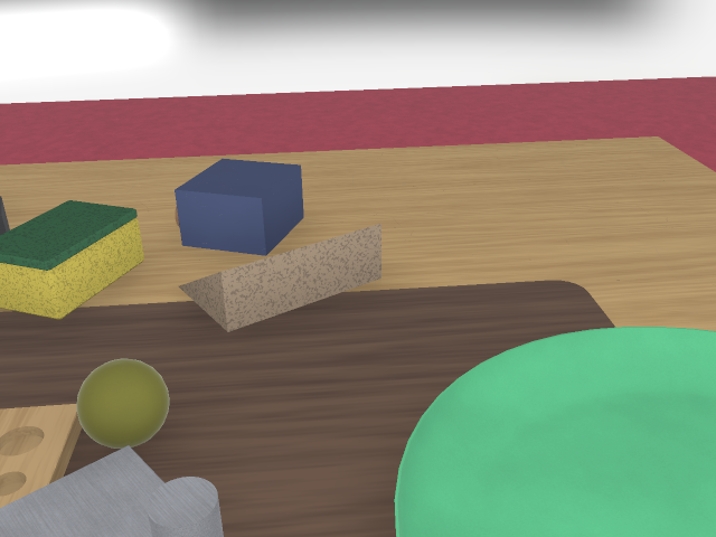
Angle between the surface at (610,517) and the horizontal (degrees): 0 deg
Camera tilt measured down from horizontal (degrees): 26 deg
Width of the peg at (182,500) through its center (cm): 2 cm
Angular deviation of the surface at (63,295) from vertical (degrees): 0 deg
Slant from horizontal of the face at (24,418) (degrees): 0 deg
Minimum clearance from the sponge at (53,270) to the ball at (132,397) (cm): 11 cm
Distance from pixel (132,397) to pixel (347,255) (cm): 18 cm
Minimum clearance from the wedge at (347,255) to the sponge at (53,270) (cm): 4 cm
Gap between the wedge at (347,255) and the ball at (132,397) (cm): 8 cm
